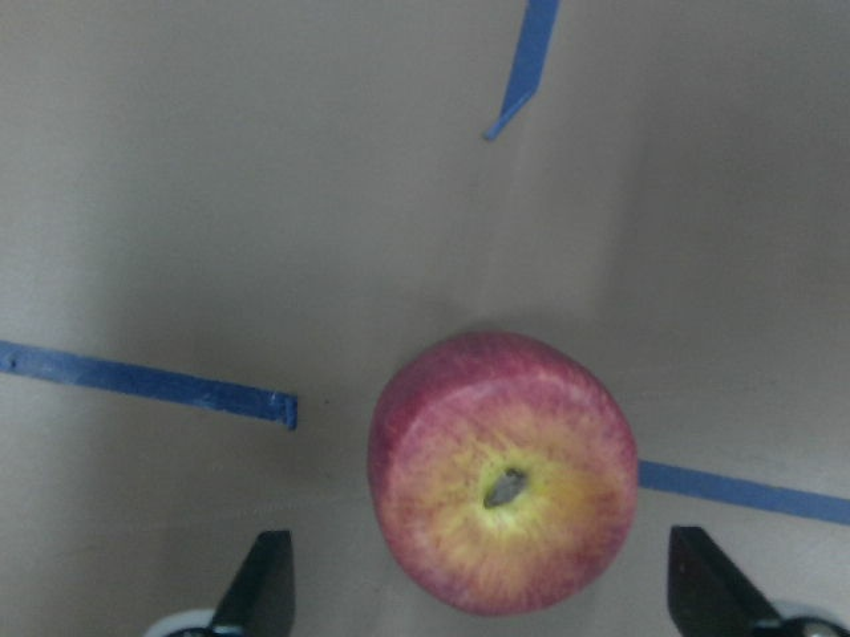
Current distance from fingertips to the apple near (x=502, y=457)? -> Distance is 2.9 centimeters.
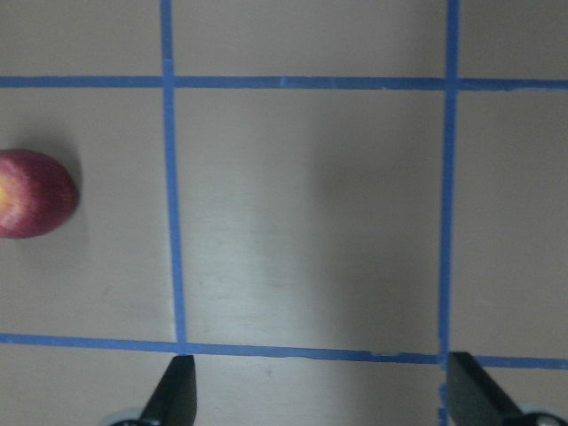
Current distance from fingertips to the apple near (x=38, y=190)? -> Distance is 28.2 centimeters.
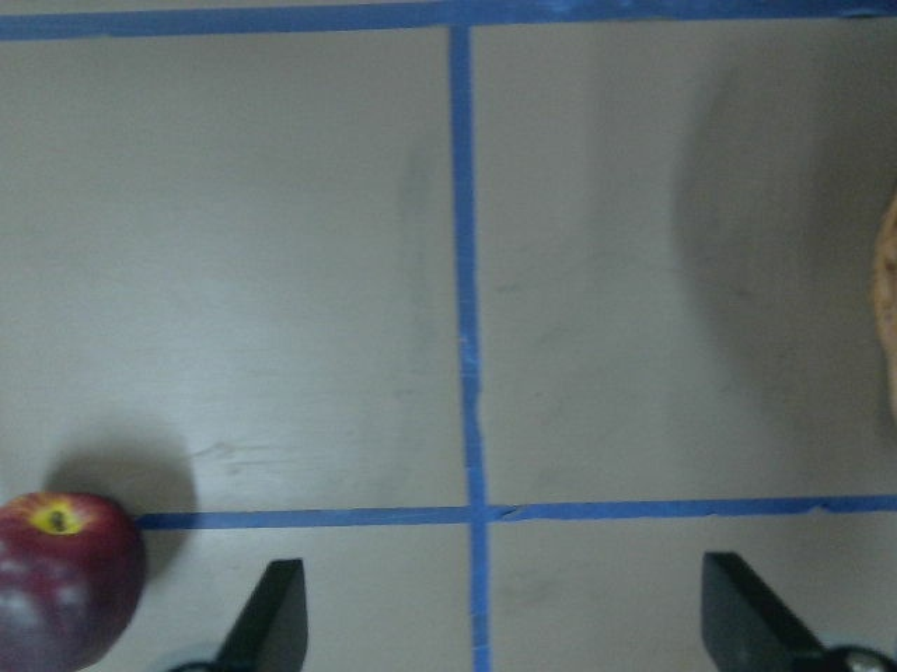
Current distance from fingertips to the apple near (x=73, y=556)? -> Distance is 23.6 centimeters.
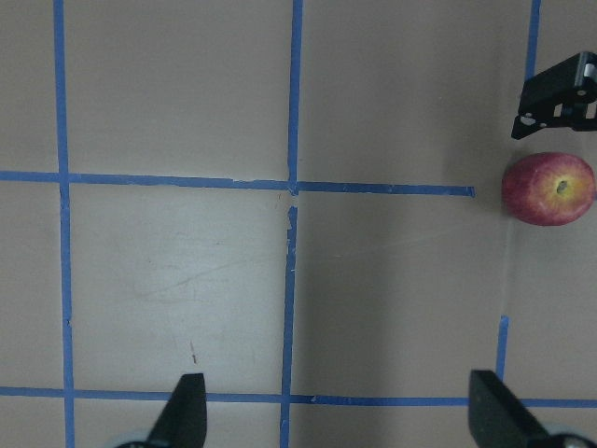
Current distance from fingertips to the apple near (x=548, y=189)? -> Distance is 33.7 centimeters.
